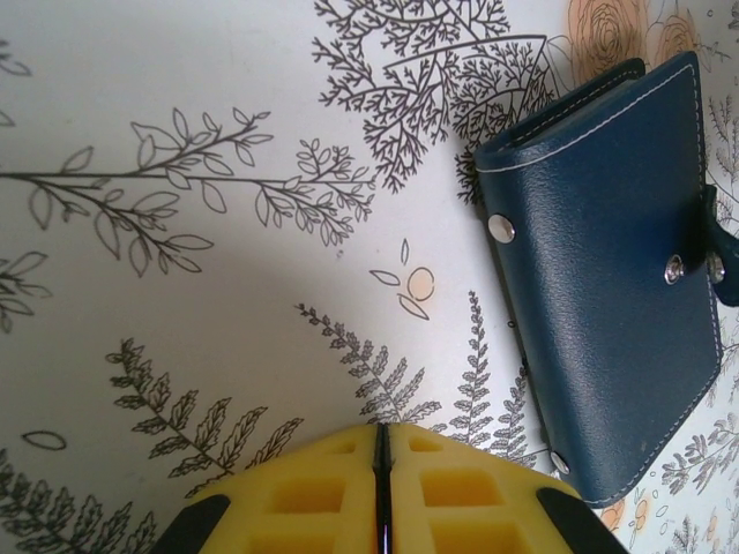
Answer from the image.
Is the holder at pixel (606, 289) less than 0.04m away from where the picture was taken? no
What's the distance between pixel (544, 406) and the holder at pixel (606, 289)? 0.04m
So which is further, pixel (589, 350) or pixel (265, 466)? pixel (589, 350)
Depth to pixel (128, 300), please. 0.06m
Of the two, pixel (53, 495) and pixel (610, 423), which is closest to the camera? pixel (53, 495)
